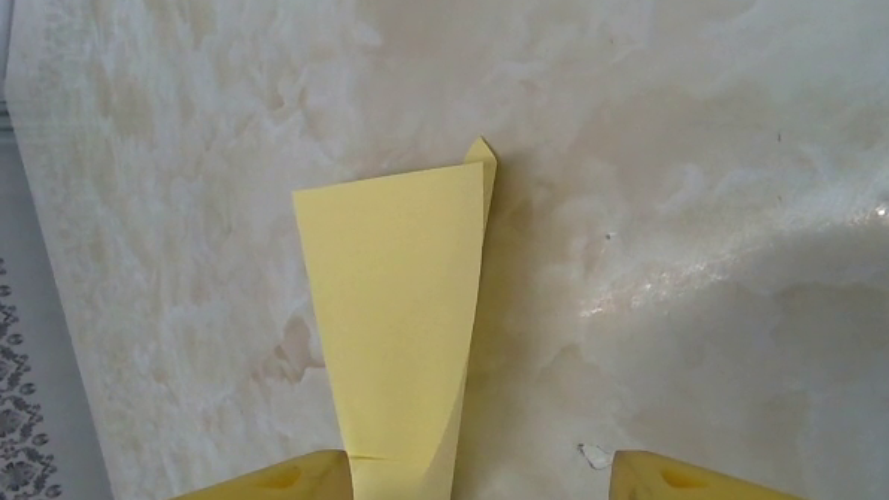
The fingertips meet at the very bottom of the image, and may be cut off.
From the hand's current position, the paper plane near 396,326 is to the left.
Along where the gripper points, the separation between its tips and the paper plane near 396,326 is 4 inches.
